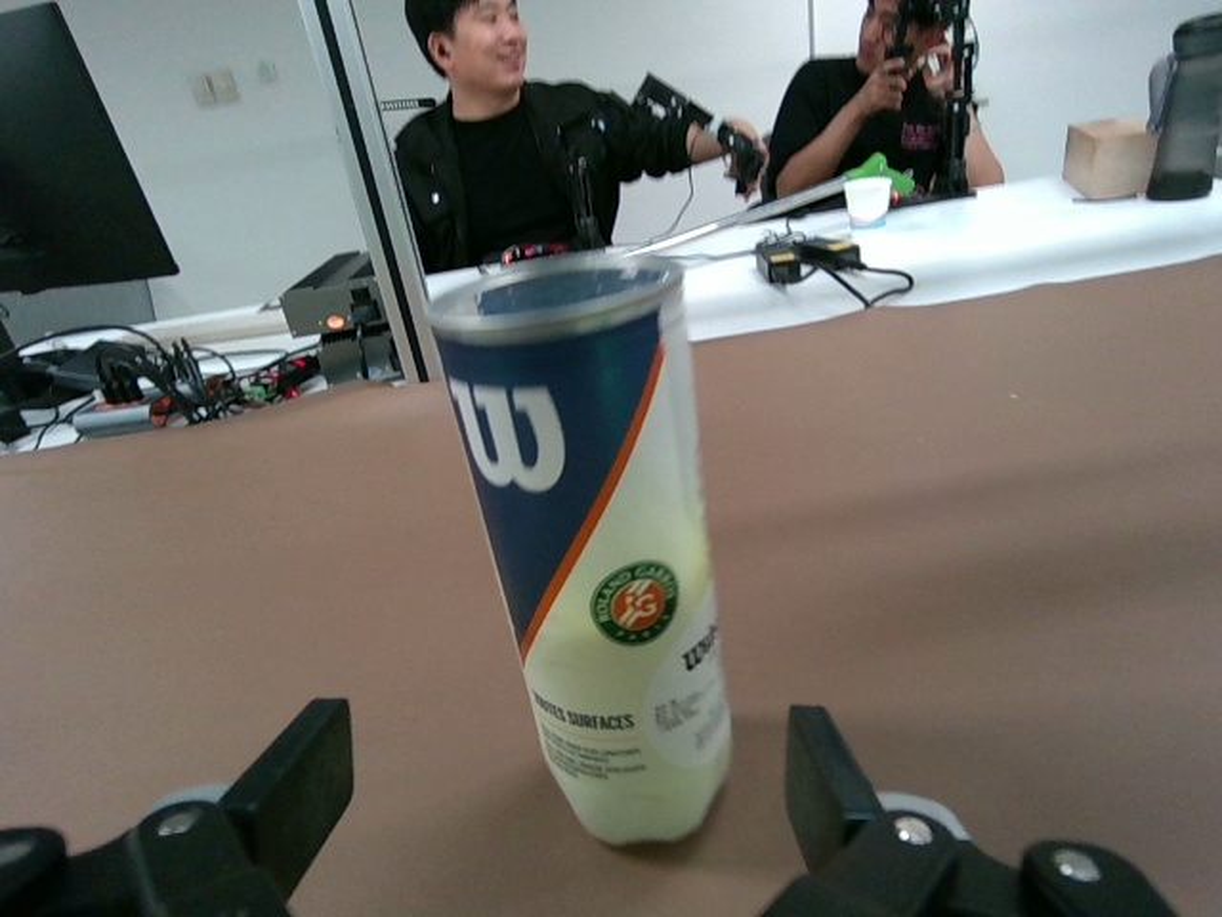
Figure out whether the white table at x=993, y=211 or the can is nearer the camera.
The can.
need width of the can
Roughly 2.6 in.
Determine the length of the can.
Roughly 8.3 in.
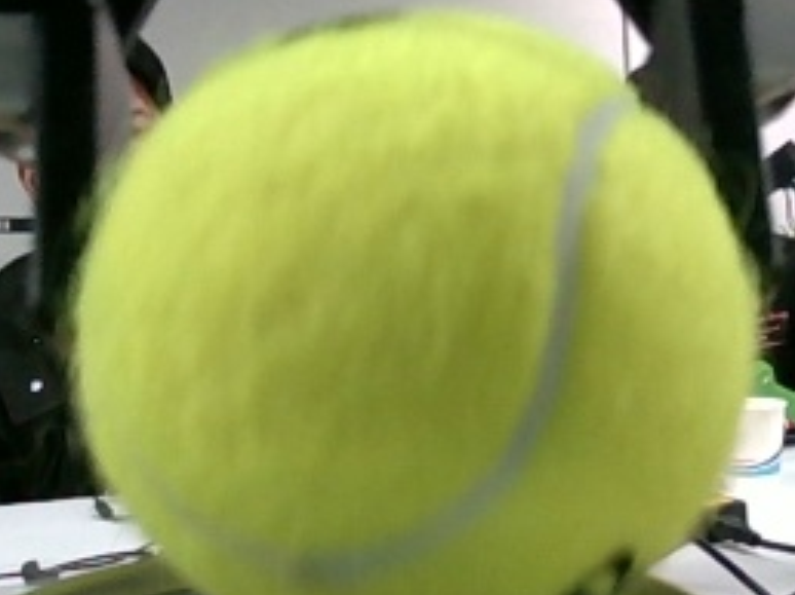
need width of the ball
Roughly 2.1 in.
